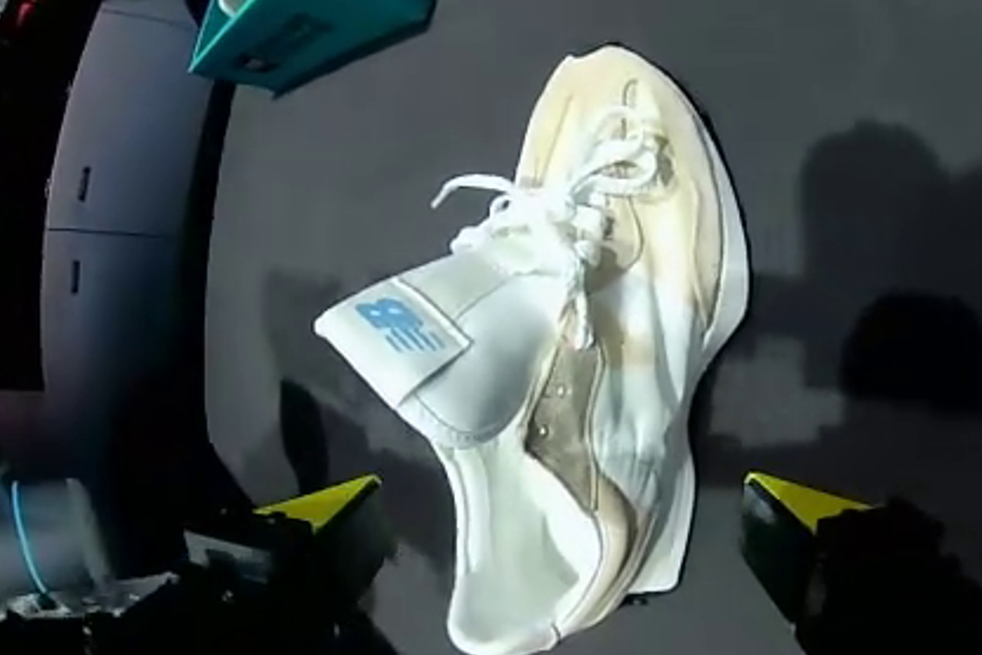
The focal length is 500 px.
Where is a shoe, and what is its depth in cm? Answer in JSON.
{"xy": [545, 352], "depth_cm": 16.2}
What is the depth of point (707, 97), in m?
0.237
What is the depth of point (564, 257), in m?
0.170
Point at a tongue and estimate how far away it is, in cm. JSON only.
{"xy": [450, 340], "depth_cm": 14.3}
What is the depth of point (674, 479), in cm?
21.9
